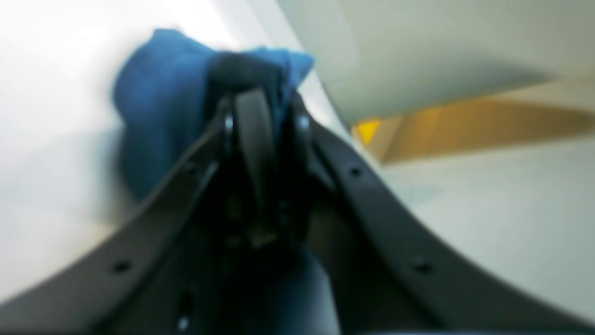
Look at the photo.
Please tell me the depth of the surface at (132, 0) as seen from the camera. Answer in centimeters. No need to be exact. Reply in plain English.
The z-distance from the camera to the surface at (132, 0) is 40cm.

Does the surface at (429, 121) lie farther from the camera than the surface at (387, 37)? Write 1 for yes and 0 for no.
1

What's the straight distance from the surface at (499, 58) over to the surface at (429, 121) (centimeters)? No need to be exact. Reply in plain English.
The surface at (499, 58) and the surface at (429, 121) sit about 20cm from each other.

For this image, determine the depth of the surface at (486, 136). Answer in centimeters. No need to be exact. Reply in plain English.
Seen from the camera, the surface at (486, 136) lies at a depth of 62cm.

distance from camera to the surface at (415, 76) (centimeters)? No need to be exact. Reply in plain English.
The photo places the surface at (415, 76) at a depth of 60cm.

How far from the camera would you say the surface at (499, 58) is (centimeters)? No need to be exact. Reply in plain English.
Measured from the camera, the surface at (499, 58) is 54cm away.

camera to the surface at (321, 4) distance pls
Answer in centimeters. No need to be exact. Reply in plain English.
The range from the camera to the surface at (321, 4) is 57cm.

how far is it the surface at (321, 4) to the surface at (415, 76)
Answer in centimeters. No need to be exact. Reply in plain English.
In the real scene, the surface at (321, 4) and the surface at (415, 76) are separated by 19cm, point to point.

